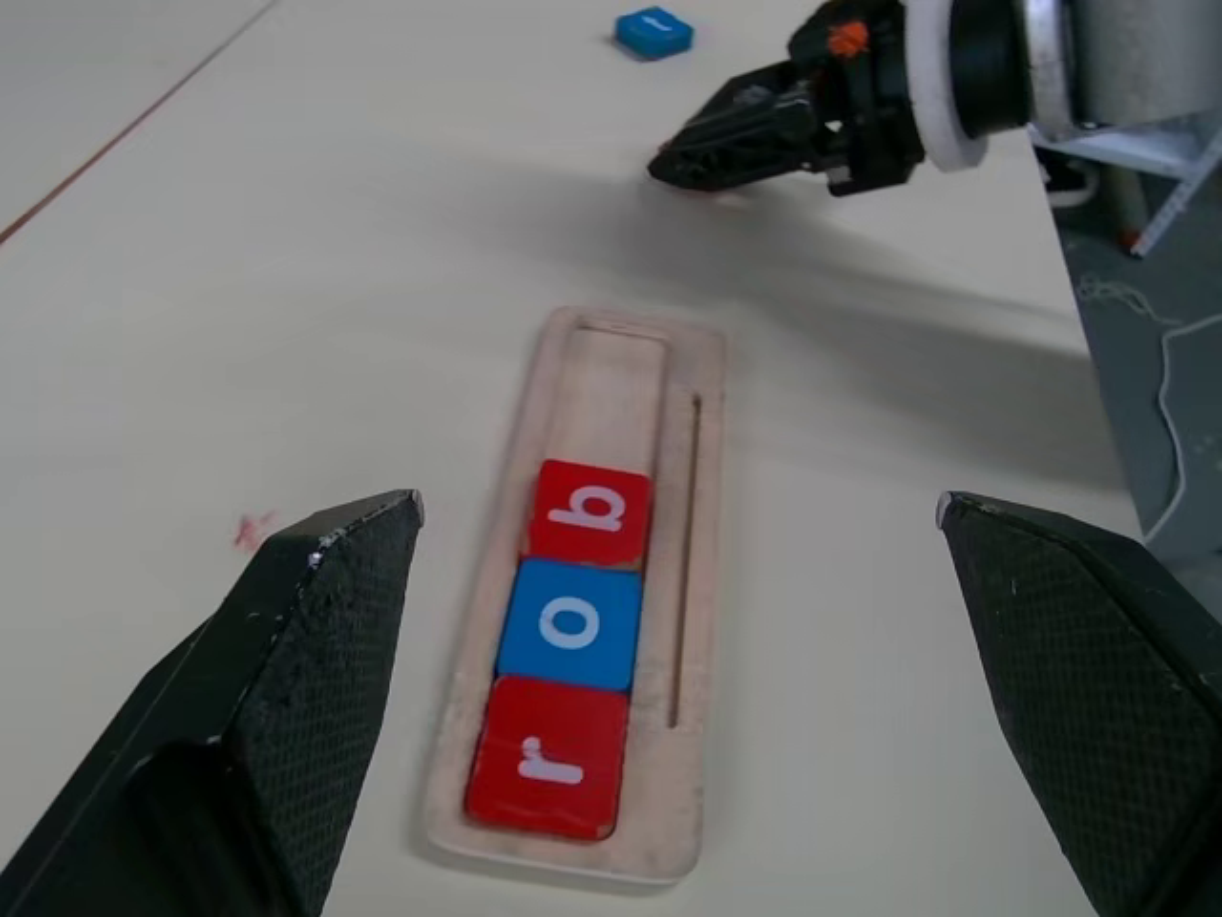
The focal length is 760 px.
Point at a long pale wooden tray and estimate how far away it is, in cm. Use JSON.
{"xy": [621, 390], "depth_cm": 23.0}
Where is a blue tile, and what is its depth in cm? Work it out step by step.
Location: (575, 616)
Opposite edges: (507, 615), (636, 633)
Size in the image = sqrt((636 - 507)^2 + (633 - 615)^2) = 130 px
Real size ≈ 3.1 cm
Depth = focal length * real size / size in the image = 760 * 3.1 / 130 = 18.1 cm
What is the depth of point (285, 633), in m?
0.065
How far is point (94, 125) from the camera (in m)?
0.267
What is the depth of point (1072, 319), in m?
0.285
